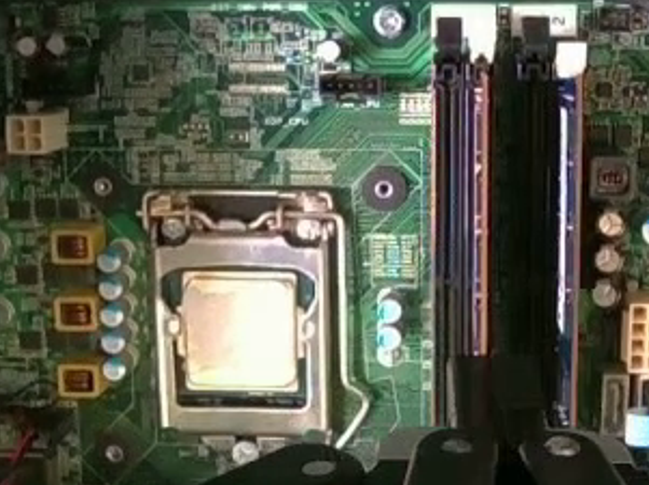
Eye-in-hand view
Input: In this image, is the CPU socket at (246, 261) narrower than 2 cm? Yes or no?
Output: no
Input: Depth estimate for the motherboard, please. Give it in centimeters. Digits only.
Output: 22.6
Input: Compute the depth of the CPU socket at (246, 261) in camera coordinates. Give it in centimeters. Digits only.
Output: 22.2
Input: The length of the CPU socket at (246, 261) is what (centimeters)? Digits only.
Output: 6.5
